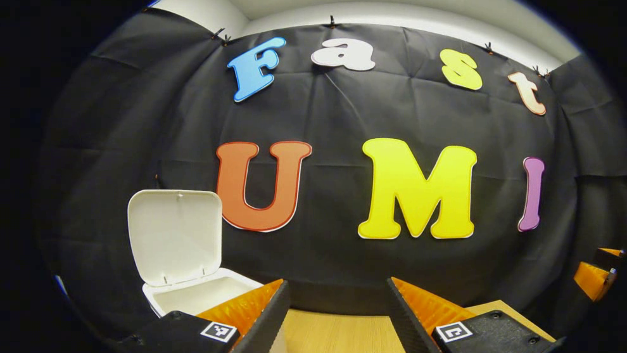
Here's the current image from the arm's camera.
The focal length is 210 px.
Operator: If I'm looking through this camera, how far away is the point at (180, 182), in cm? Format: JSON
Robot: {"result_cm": 59.0}
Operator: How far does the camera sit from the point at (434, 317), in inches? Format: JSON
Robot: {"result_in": 2.5}
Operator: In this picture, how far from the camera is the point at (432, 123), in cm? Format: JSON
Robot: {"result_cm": 52.2}
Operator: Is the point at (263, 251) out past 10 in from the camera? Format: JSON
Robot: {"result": true}
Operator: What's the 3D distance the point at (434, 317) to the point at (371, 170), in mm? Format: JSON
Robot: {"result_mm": 479}
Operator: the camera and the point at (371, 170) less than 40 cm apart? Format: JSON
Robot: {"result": false}
